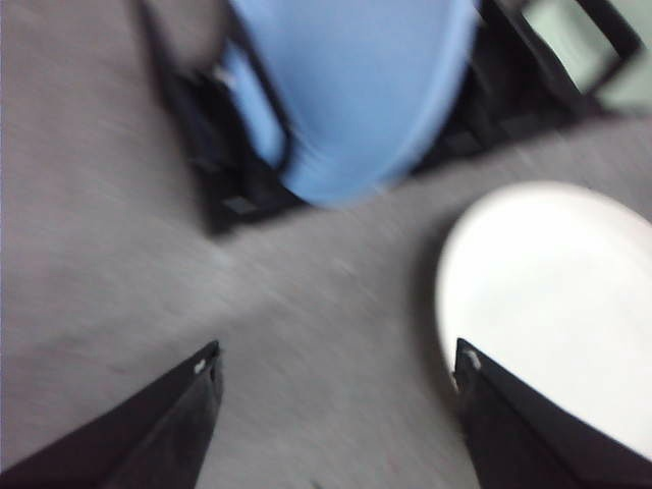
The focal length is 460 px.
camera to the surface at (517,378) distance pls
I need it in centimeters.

10.6 cm

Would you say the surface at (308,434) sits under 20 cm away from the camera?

no

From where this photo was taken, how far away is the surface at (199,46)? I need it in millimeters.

356 mm

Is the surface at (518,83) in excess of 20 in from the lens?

no

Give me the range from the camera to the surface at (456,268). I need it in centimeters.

30.3 cm

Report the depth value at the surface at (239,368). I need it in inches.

10.4 in

